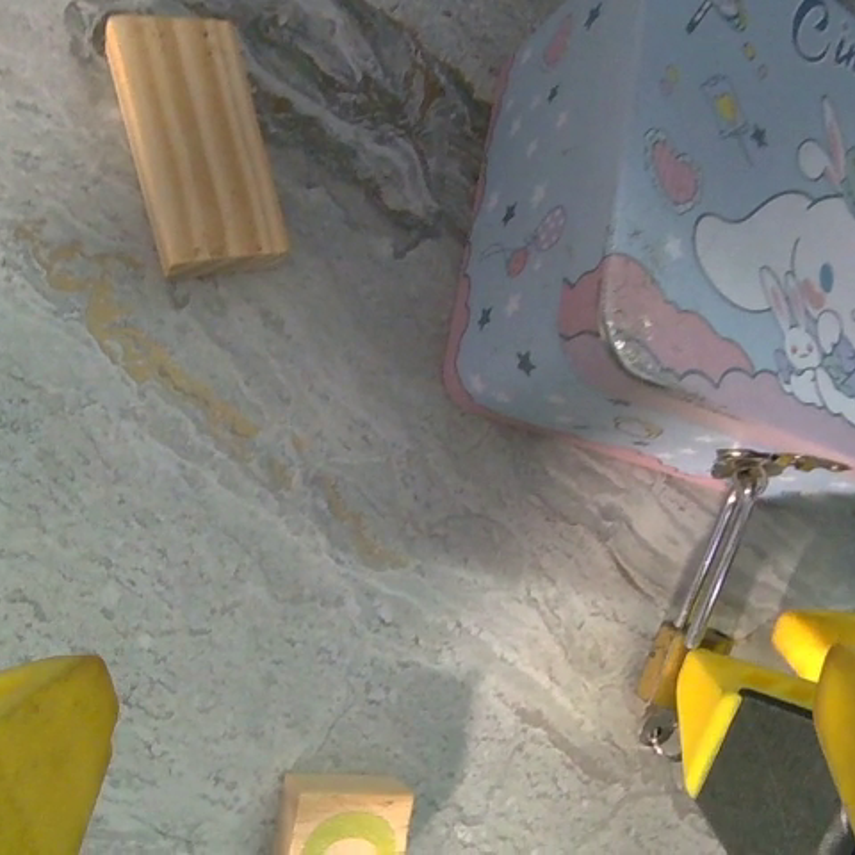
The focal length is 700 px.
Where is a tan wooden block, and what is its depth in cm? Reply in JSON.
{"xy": [196, 143], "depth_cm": 16.6}
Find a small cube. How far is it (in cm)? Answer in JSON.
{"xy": [344, 820], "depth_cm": 16.6}
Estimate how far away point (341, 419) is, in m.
0.19
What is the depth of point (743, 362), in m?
0.16
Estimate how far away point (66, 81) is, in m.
0.17
